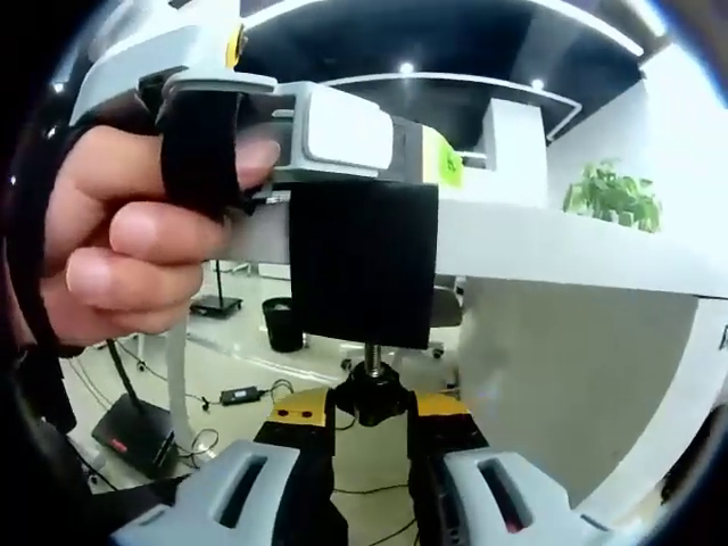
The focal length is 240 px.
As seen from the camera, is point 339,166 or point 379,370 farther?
point 379,370

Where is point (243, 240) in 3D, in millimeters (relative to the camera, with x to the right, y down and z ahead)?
(-50, -13, 82)

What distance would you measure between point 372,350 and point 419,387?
3.556 feet

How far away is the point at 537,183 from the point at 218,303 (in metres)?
3.81

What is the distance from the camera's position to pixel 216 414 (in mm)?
718

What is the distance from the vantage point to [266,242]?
80mm

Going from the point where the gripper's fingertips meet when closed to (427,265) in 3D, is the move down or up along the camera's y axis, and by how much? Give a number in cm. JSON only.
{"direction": "up", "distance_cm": 5.8}

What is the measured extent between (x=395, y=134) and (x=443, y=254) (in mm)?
46

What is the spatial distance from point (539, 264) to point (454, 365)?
4.314ft

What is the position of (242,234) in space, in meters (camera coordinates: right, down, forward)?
(-0.050, -0.015, 0.081)

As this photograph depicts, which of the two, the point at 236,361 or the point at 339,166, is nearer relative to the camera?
the point at 339,166

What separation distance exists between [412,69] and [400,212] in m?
3.28

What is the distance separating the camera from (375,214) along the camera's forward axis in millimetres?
69

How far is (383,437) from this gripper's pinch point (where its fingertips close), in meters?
0.83

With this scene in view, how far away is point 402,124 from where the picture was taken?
7.6 centimetres

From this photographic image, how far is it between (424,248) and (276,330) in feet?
4.75

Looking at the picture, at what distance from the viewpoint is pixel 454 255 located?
0.223ft

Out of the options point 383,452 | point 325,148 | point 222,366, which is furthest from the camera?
point 222,366

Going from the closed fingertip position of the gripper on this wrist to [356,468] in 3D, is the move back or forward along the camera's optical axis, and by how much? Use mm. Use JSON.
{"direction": "forward", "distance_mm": 476}

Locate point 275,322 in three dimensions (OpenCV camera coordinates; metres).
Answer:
(-0.587, 0.286, 1.323)

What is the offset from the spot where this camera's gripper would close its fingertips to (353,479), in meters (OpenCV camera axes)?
(-0.080, 0.596, 0.426)

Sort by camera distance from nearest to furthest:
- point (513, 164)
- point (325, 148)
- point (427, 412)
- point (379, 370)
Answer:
point (325, 148), point (427, 412), point (379, 370), point (513, 164)

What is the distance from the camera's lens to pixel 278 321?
1326mm

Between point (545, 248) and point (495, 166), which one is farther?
point (495, 166)

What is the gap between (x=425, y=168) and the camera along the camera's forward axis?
85 millimetres

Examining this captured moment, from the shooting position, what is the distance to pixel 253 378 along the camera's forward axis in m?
1.04

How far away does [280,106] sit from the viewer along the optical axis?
0.05 metres
